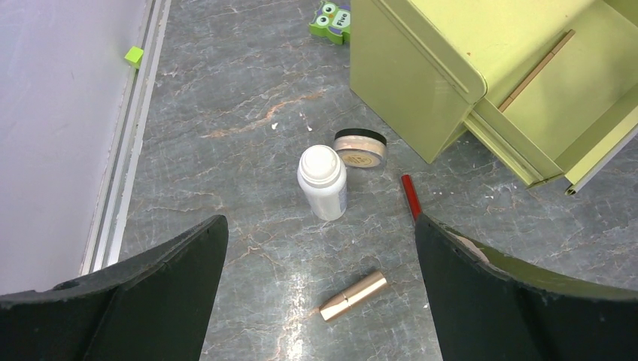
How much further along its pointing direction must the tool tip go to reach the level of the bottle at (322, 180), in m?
0.086 metres

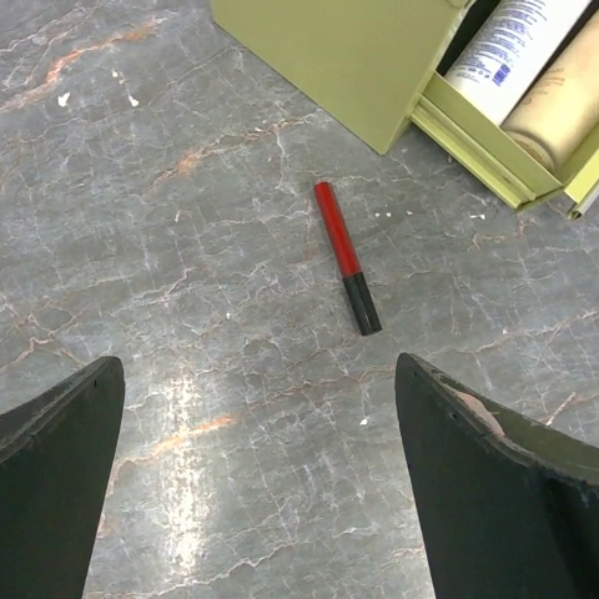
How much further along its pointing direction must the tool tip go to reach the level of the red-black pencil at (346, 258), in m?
0.151 metres

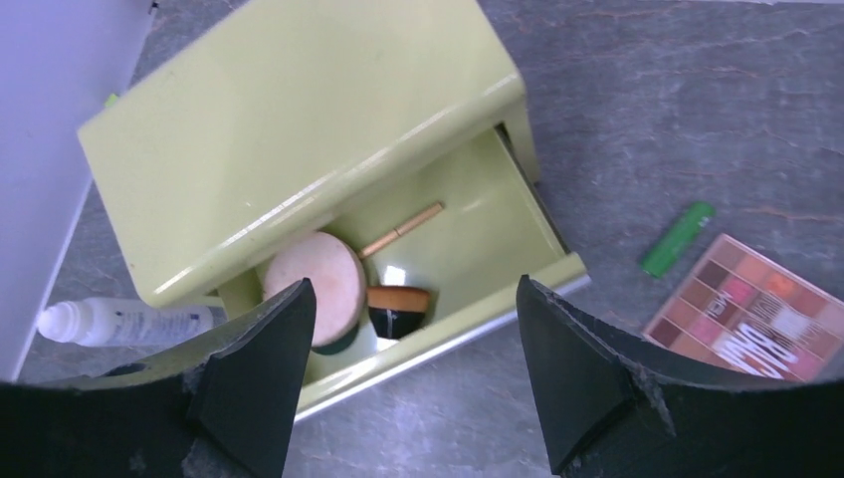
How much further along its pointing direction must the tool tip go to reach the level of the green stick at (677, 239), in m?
0.129 metres

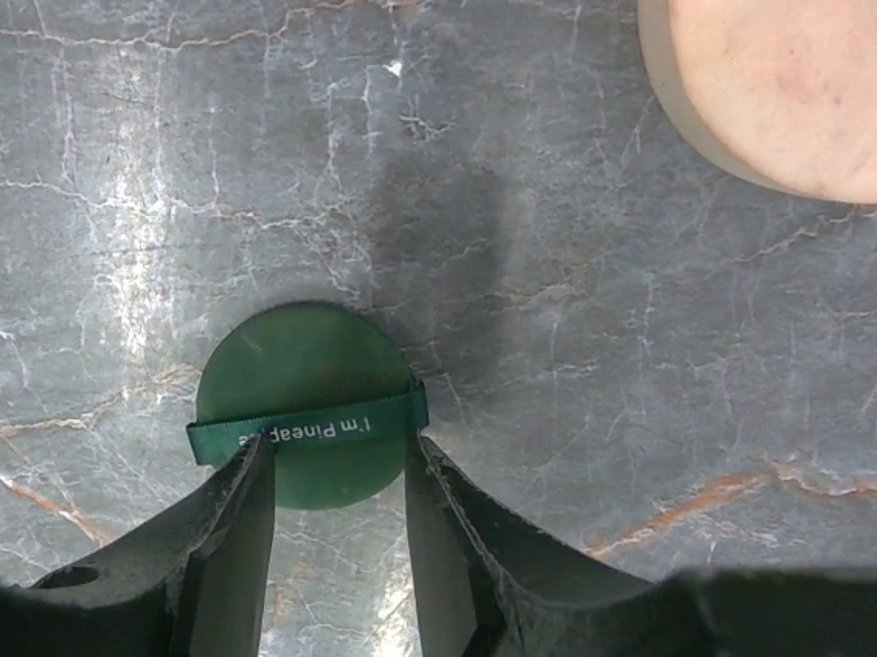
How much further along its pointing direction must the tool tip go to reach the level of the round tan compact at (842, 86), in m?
0.031 metres

